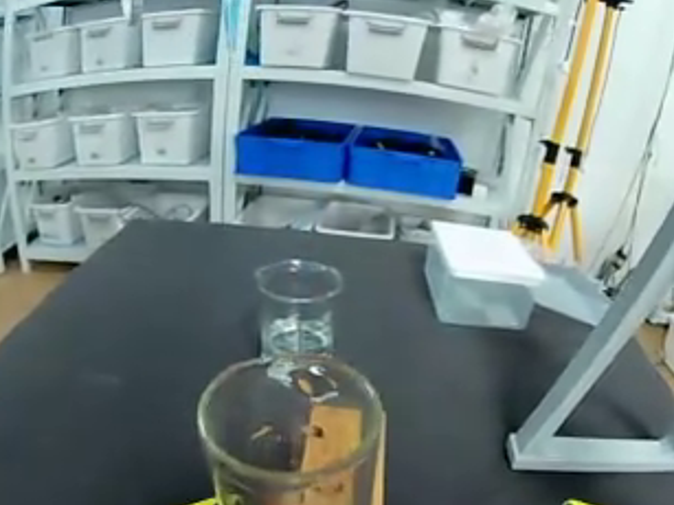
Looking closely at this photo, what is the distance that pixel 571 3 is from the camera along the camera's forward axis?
140.6 cm

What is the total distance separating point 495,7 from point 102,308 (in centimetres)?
142.3

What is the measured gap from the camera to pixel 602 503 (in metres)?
0.253

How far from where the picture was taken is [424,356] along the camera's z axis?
0.407 metres

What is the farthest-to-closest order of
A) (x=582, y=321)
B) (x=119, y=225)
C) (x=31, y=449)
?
(x=119, y=225)
(x=582, y=321)
(x=31, y=449)

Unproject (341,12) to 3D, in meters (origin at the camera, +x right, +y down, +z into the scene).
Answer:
(-0.010, -0.844, 1.465)

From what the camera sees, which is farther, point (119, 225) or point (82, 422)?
point (119, 225)

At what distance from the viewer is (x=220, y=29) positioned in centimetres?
162.9

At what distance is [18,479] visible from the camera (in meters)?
0.238

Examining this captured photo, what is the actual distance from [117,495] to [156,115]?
1791 millimetres

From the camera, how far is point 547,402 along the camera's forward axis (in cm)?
27.6

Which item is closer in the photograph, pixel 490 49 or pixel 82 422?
pixel 82 422

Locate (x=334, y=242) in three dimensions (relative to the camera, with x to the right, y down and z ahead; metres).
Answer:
(-0.003, -0.014, 0.627)

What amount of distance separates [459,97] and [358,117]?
712mm

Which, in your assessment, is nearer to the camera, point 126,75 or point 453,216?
point 126,75

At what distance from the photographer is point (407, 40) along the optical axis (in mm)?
1479

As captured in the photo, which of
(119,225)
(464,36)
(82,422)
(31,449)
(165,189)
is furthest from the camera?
(165,189)

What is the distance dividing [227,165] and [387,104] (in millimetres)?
831

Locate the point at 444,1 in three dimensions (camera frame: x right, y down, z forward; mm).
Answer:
(420, -1128, 1791)

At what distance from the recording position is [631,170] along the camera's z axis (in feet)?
6.892

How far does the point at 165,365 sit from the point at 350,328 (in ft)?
0.582

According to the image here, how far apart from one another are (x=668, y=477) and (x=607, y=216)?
7.613 ft

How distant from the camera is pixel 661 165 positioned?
6.829 ft
